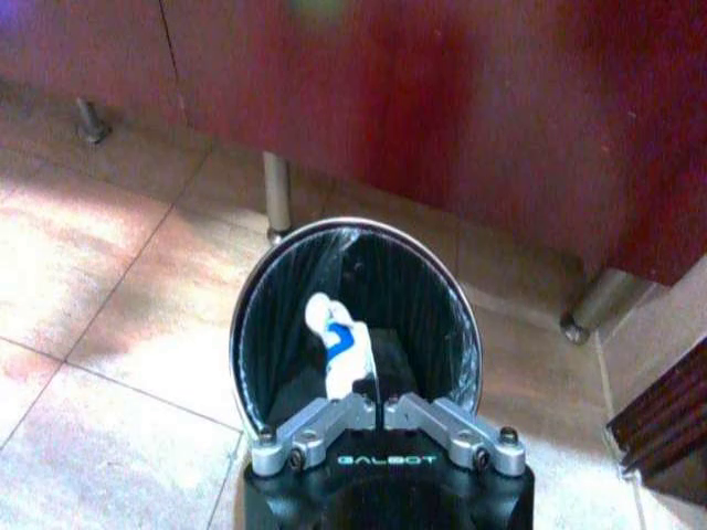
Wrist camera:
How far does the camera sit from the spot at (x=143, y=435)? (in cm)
In camera coordinates, the spot at (x=143, y=435) has a depth of 69.3 cm.
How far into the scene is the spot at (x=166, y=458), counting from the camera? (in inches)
The camera sees the spot at (x=166, y=458) at a depth of 26.6 in.
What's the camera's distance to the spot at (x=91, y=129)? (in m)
Looking through the camera, the spot at (x=91, y=129) is about 1.073 m away.
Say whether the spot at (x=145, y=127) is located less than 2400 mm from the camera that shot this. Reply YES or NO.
YES
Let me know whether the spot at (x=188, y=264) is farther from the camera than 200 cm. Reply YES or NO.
NO
